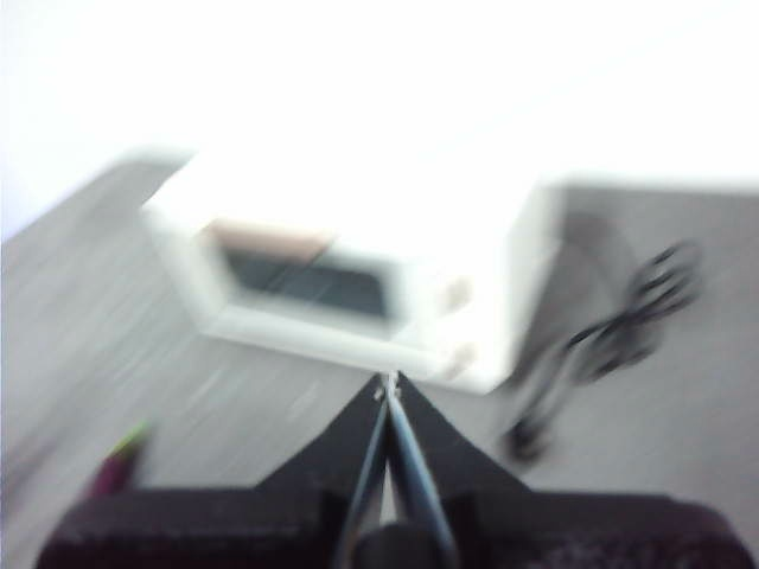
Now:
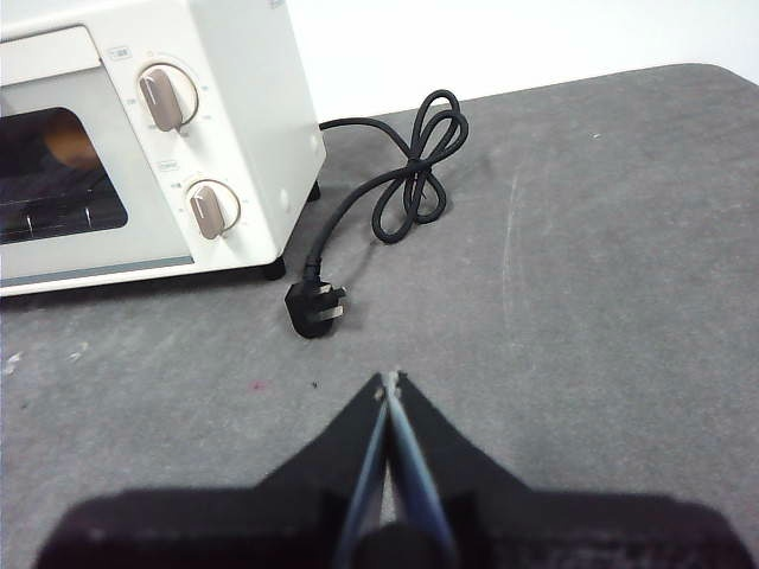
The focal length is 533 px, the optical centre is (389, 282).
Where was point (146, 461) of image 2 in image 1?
hidden
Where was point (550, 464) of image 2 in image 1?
out of view
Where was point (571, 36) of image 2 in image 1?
out of view
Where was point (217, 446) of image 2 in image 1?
hidden
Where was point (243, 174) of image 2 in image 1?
[485, 344]
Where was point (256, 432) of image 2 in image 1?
hidden
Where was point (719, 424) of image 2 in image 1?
out of view
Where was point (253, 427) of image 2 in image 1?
hidden
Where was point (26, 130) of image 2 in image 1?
[339, 279]
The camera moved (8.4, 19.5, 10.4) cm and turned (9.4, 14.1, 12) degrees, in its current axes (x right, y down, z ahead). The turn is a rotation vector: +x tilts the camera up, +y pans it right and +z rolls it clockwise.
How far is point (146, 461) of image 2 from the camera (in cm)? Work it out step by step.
Match in image 1: hidden, so can't triangulate
Estimated depth ≈ 29.0 cm
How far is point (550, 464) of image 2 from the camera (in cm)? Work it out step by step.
Match in image 1: out of view, so can't triangulate
Estimated depth ≈ 24.4 cm
